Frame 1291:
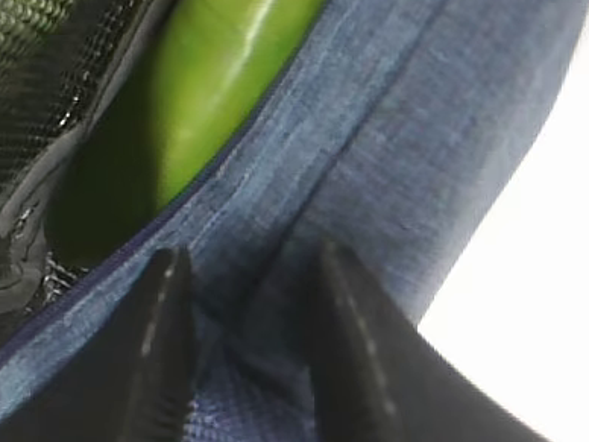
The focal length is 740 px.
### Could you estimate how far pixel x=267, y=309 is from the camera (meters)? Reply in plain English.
0.119m from the camera.

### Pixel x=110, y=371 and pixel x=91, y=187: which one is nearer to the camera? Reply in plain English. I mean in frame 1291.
Pixel x=110, y=371, by the look of it.

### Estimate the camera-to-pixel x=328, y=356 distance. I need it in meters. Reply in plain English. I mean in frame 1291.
The depth is 0.106m.

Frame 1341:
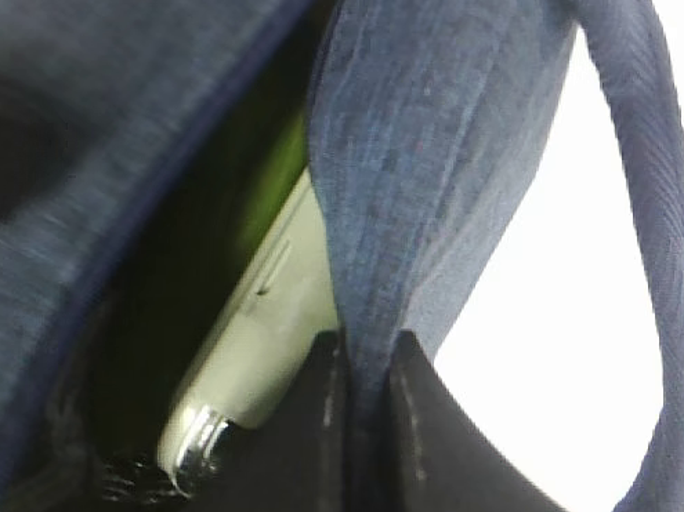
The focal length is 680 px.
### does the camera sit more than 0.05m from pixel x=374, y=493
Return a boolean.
true

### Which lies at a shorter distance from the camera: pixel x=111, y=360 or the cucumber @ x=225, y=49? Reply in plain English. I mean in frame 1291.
Going with pixel x=111, y=360.

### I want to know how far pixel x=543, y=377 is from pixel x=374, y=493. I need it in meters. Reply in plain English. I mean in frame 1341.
approx 0.214m

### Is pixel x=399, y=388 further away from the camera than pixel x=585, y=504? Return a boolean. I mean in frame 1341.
false

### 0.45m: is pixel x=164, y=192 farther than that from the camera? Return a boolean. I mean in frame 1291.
false

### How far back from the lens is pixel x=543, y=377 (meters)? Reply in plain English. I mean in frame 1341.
Around 0.300m.

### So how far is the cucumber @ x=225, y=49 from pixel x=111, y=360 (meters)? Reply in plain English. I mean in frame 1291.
Close to 0.153m.

